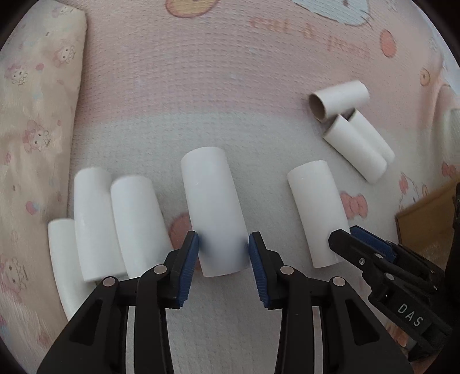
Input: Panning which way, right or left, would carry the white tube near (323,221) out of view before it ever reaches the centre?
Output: left
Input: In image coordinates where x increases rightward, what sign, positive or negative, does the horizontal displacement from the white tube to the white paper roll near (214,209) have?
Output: negative
